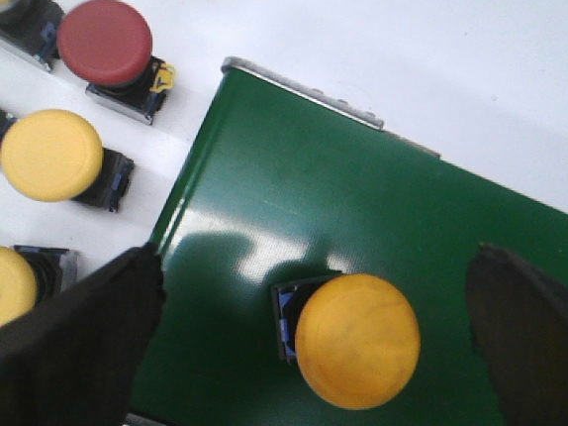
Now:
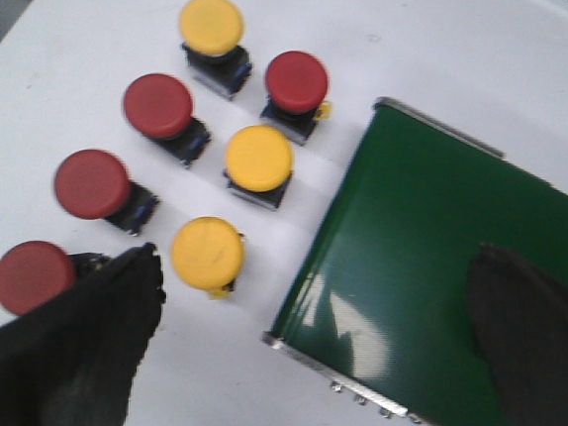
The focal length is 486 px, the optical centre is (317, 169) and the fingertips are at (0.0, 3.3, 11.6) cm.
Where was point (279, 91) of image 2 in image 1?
[80, 58]
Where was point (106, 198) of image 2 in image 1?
out of view
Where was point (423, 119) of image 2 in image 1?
[279, 84]
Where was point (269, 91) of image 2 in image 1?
[63, 59]
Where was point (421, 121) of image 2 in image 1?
[278, 86]
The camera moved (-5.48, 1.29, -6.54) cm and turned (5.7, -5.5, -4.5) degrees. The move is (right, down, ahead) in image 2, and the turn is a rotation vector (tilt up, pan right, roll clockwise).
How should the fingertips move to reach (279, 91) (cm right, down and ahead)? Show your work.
Match in image 1: (80, 58)
Lens distortion: small
With the camera's turn undone = (80, 58) rotated by (-5.7, 5.5, 4.5) degrees = (146, 96)
Shift in x = 146 − 279 = -133 px
Pixels from centre = 146 − 317 = -171 px
Depth = (focal length × move right − pixels from centre × move ahead) / shift = (486 × (-5.48) − (-171) × (-6.54)) / (-133) = (-2663.28 − 1118.34) / (-133) = -3781.62 / (-133) = 28.4 cm
Right of the camera = (x − centre x) × depth / focal length = (279 − 317) × 28.4 / 486 = -2.2 cm
Down from the camera = (y − centre y) × depth / focal length = (91 − 169) × 28.4 / 486 = -4.6 cm
Offset = (right, down, depth) − fingertips = (-2.2, -4.6, 28.4) − (0.0, 3.3, 11.6) = (-2.2, -7.9, 16.8) cm
Would the fingertips close on that exact spot? no
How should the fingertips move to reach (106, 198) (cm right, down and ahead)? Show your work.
Match in image 1: out of view, so can't triangulate
Depth ≈ 25.7 cm
Right of the camera = (x − centre x) × depth / focal length = (106 − 317) × 25.7 / 486 = -11.2 cm
Down from the camera = (y − centre y) × depth / focal length = (198 − 169) × 25.7 / 486 = 1.5 cm
Offset = (right, down, depth) − fingertips = (-11.2, 1.5, 25.7) − (0.0, 3.3, 11.6) = (-11.2, -1.8, 14.1) cm
Would the fingertips close on that exact spot? no
